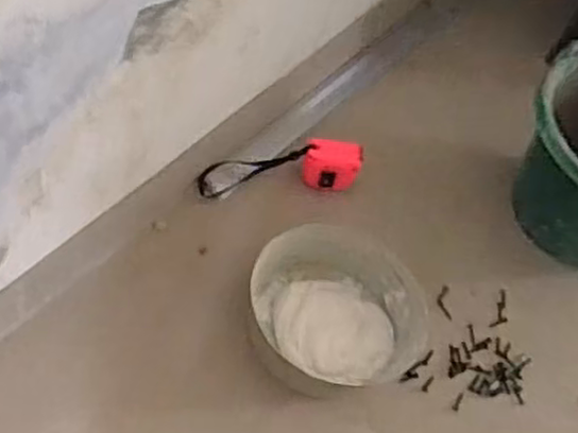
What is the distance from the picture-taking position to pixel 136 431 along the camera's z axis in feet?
2.405

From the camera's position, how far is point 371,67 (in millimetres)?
1104

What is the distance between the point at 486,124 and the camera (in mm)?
1063

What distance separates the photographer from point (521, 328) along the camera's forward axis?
905 mm

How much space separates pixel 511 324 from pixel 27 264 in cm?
56.9

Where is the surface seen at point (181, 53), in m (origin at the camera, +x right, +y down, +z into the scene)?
(-0.100, -0.147, 0.649)

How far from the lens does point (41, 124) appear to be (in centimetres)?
54.1

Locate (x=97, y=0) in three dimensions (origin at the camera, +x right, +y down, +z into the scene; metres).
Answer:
(-0.136, -0.153, 0.497)

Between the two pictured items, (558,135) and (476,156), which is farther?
(476,156)

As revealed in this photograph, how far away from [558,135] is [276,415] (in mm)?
428

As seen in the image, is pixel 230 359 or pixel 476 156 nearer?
pixel 230 359

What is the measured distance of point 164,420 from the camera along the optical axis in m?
0.746

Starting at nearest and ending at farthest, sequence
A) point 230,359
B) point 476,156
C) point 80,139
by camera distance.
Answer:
point 80,139 < point 230,359 < point 476,156

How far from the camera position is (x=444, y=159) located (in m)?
1.077

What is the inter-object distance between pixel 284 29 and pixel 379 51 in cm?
32.1

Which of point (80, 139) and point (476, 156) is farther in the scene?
point (476, 156)

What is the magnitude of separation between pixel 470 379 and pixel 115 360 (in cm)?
40.1

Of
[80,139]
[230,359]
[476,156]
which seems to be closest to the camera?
[80,139]

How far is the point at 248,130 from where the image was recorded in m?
0.915

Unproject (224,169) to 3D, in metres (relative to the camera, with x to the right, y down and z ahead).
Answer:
(-0.086, -0.060, 0.928)

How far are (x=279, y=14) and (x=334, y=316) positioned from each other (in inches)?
13.30

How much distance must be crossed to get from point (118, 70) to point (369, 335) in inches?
16.60

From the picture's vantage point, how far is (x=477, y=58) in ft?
3.500
